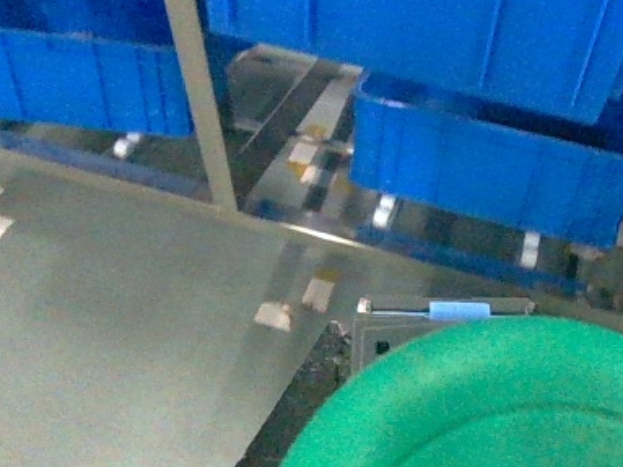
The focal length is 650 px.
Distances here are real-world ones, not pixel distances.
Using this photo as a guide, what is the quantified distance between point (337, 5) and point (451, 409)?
0.431m

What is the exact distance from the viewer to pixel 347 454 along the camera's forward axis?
3.03 inches

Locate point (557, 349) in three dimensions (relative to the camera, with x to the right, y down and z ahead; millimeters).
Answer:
(30, 14, 78)

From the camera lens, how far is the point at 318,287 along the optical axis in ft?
3.992

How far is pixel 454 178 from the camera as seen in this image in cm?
94.4

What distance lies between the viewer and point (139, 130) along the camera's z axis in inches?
42.93

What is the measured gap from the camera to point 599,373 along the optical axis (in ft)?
0.247

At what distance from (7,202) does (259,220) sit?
666mm

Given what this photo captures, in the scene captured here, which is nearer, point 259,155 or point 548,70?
point 548,70

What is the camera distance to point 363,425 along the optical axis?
0.257ft

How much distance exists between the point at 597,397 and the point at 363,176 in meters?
0.930

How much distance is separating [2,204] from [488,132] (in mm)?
1005

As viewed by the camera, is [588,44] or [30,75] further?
[30,75]

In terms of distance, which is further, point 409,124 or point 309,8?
point 409,124

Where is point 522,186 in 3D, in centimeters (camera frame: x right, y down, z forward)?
(30.5, -6.8, 91.1)

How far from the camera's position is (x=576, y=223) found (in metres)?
0.919

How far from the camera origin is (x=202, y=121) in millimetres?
851

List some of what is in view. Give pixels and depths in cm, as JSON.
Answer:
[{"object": "green button", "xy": [535, 464], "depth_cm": 7.5}]
